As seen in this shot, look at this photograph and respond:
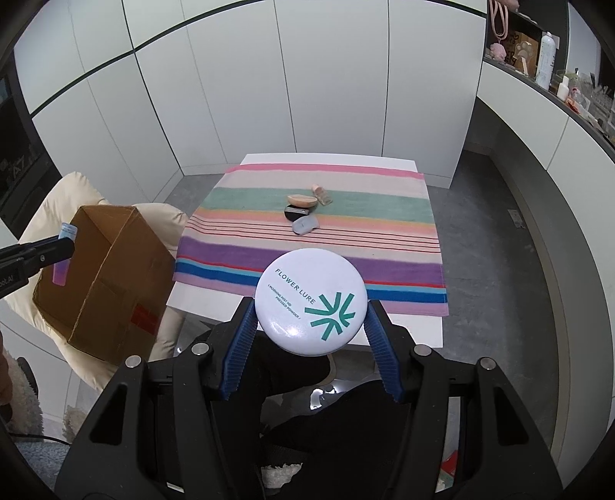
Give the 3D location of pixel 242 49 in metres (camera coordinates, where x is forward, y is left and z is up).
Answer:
(0.803, 0.306, 0.904)

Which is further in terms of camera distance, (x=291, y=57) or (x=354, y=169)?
(x=291, y=57)

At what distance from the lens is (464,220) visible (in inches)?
41.65

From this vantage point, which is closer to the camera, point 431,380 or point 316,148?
point 431,380

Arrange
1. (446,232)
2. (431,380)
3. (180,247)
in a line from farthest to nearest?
(446,232) → (180,247) → (431,380)

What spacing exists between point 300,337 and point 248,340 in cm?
2.4

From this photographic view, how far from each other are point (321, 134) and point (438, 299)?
102.4cm

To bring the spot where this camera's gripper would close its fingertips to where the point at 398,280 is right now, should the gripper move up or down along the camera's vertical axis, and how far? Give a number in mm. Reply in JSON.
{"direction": "down", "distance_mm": 35}

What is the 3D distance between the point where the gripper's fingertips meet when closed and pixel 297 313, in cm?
2.2

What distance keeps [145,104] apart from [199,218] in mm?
1169

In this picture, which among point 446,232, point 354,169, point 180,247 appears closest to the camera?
point 180,247

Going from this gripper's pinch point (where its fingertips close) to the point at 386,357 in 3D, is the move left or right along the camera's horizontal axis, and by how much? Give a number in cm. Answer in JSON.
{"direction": "right", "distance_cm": 2.9}

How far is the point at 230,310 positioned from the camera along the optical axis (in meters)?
0.416

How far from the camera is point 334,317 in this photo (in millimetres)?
108

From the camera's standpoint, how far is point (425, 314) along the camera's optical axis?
37.4 cm

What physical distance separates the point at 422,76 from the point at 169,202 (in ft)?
5.356

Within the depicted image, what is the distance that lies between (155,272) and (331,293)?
1.573 ft

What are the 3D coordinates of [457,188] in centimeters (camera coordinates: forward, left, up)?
(121.3, -91.3, 33.1)

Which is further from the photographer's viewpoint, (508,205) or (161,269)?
(508,205)

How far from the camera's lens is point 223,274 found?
1.532 feet

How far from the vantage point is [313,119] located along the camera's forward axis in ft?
3.541

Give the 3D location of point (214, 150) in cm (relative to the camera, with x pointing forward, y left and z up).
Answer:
(134.3, 59.6, 58.0)

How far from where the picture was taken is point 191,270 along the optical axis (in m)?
0.473

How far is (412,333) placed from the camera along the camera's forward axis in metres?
0.357

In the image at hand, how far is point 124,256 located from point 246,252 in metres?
0.259

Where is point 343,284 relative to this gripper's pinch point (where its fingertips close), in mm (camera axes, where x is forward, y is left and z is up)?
(-13, -17, 16)

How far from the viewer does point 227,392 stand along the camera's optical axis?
0.213ft
